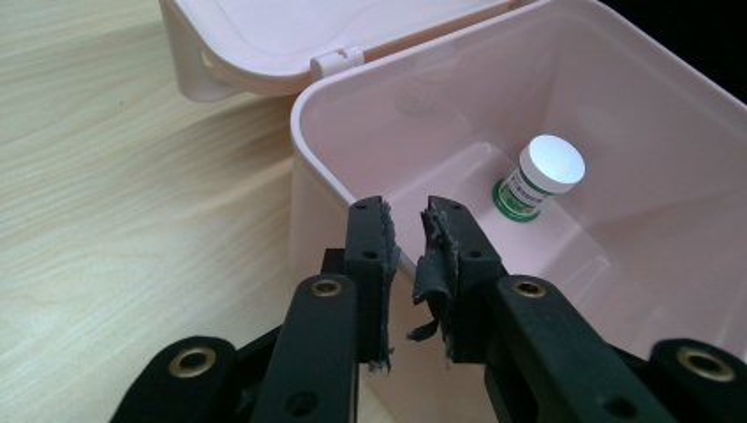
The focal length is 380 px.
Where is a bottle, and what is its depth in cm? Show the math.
Location: (550, 170)
Opposite edges: (503, 212), (570, 145)
Size in pixels = √((570 − 503)² + (212 − 145)²) = 95 px
True size ≈ 6.5 cm
Depth = focal length × true size ÷ size in pixels = 380 × 6.5 ÷ 95 = 26.0 cm
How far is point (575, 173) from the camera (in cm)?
24.7
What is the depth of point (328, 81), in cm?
13.7
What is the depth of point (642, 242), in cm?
26.7
